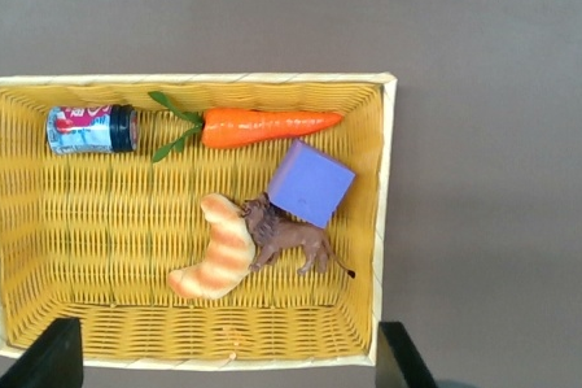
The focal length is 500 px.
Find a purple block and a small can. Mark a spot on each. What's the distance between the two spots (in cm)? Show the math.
Purple block: pixel (309, 186), depth ≈ 47.9 cm
Small can: pixel (87, 129), depth ≈ 48.0 cm
Difference across the image ≈ 21.9 cm
Depth difference = 48.0 - 47.9 = 0.1 cm
Total distance = √(difference across the image² + depth difference²) = √(21.9² + 0.1²) = 21.9 cm
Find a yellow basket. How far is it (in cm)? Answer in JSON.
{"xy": [90, 231], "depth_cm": 54.4}
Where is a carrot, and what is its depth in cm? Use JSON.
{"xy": [226, 127], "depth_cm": 49.7}
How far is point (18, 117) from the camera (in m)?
0.498
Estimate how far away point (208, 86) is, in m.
0.468
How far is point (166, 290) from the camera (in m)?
0.557
